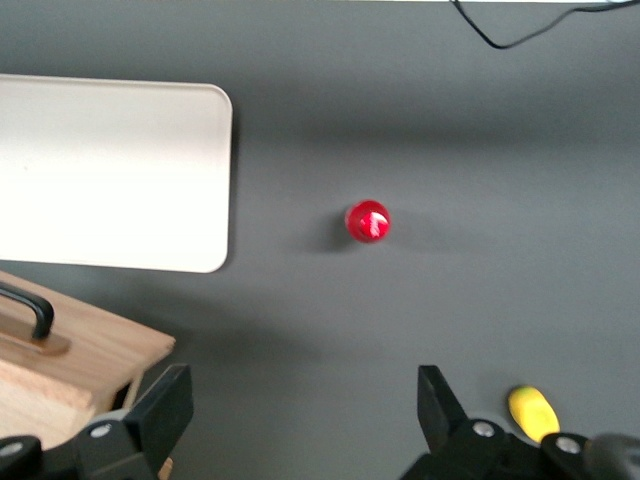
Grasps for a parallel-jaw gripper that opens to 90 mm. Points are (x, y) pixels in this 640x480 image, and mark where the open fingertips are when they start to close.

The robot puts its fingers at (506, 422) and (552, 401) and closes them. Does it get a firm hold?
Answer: Yes

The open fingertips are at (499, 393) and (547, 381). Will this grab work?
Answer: No

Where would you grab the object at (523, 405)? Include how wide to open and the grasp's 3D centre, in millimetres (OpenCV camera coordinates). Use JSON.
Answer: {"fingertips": [[505, 415], [549, 398]], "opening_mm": 70, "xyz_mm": [303, 249, 571]}

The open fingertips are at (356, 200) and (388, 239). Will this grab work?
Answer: Yes

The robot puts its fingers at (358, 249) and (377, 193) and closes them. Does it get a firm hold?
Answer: Yes

